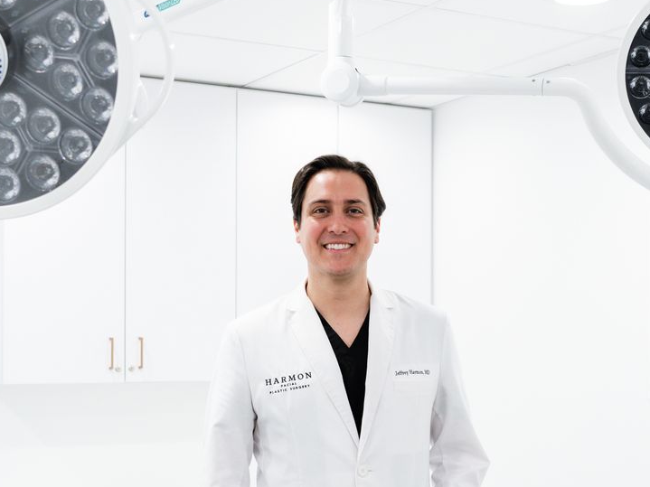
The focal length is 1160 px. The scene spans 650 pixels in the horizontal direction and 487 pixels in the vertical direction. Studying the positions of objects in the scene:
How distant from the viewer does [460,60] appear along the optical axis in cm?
374

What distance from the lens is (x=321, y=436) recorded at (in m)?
2.20

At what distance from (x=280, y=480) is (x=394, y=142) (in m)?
2.39

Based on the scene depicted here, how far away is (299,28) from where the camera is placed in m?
3.38

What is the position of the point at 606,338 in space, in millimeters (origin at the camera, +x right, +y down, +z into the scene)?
(894, 302, 3664)

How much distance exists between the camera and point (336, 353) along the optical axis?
2273 millimetres

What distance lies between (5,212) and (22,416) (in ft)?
9.32

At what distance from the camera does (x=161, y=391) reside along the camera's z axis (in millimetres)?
4294

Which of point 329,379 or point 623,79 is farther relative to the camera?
point 329,379

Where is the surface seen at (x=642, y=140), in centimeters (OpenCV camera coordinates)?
(47, -15, 172)

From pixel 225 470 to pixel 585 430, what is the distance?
1838mm

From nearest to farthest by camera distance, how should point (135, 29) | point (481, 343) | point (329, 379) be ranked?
point (135, 29) → point (329, 379) → point (481, 343)

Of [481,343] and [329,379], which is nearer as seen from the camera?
[329,379]

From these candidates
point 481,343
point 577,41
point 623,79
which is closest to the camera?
point 623,79

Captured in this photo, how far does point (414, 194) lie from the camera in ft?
14.7

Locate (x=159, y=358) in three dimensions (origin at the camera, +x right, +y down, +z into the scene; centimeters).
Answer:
(-56, 39, 398)

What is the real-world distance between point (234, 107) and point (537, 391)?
1.45 metres

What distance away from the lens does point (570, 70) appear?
12.6 feet

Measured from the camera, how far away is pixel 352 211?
2244 mm

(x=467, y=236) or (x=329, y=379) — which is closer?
(x=329, y=379)

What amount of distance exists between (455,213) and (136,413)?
140 centimetres

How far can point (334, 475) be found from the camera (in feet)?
7.18

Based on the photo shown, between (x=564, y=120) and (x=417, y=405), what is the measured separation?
1874 millimetres
